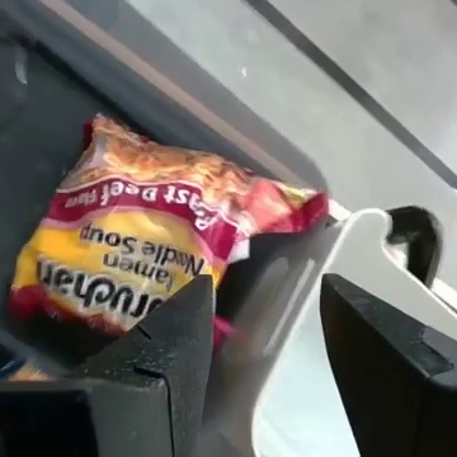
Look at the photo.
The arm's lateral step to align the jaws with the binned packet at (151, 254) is 47 mm to the left.
